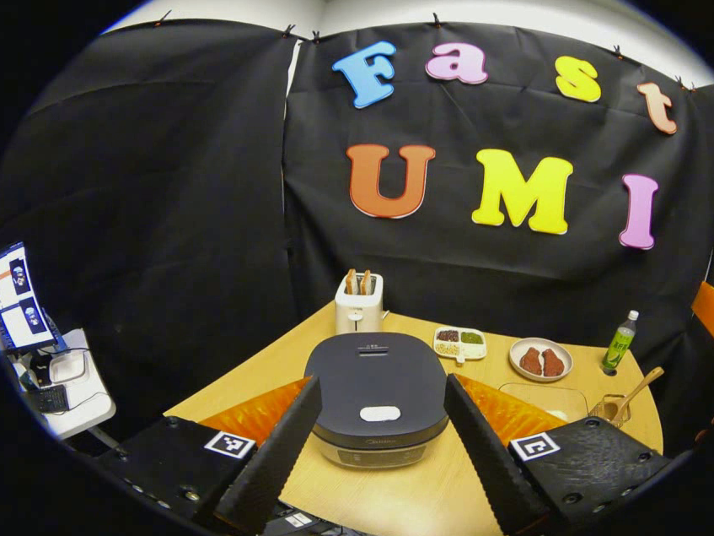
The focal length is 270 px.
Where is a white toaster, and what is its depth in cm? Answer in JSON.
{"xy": [359, 309], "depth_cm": 63.0}
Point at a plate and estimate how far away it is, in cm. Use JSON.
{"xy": [539, 343], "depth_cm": 67.2}
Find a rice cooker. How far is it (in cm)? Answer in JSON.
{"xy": [382, 420], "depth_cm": 25.8}
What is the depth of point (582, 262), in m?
0.732
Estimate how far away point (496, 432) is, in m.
0.080
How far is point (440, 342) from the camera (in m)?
0.705
